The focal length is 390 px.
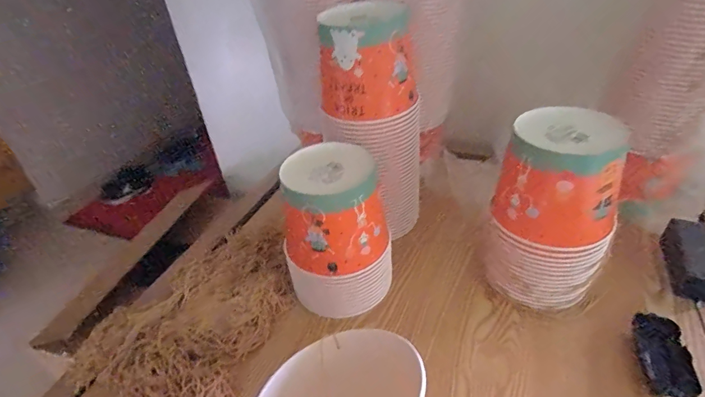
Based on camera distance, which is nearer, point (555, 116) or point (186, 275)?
point (555, 116)

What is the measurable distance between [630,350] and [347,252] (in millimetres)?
385

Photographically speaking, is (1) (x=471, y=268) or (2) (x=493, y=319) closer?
(2) (x=493, y=319)

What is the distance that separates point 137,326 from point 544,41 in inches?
32.76

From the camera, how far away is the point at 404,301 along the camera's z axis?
591 mm

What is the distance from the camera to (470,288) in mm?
603

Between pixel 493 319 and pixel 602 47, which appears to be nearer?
pixel 493 319

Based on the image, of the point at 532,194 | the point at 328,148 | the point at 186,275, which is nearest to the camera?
the point at 532,194

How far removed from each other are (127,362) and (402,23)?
58.1 cm

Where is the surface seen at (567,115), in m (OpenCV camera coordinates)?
(0.279, -0.107, 0.505)

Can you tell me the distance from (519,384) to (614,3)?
0.636 meters

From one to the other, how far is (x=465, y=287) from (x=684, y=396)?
0.275 metres

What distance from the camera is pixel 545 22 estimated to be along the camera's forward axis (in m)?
0.708

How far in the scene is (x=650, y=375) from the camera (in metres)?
0.474

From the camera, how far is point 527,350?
52.3 cm

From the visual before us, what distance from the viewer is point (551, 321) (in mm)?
547

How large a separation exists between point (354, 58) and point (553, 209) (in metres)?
0.321

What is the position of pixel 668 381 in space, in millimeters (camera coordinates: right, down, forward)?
(376, 218, 464)

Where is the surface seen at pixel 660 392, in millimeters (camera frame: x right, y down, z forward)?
(363, 228, 459)

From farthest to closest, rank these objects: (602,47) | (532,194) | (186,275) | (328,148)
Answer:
(602,47) → (186,275) → (328,148) → (532,194)

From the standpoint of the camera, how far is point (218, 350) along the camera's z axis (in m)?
0.535

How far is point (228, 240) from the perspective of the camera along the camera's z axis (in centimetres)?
72.5

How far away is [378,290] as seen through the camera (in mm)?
602
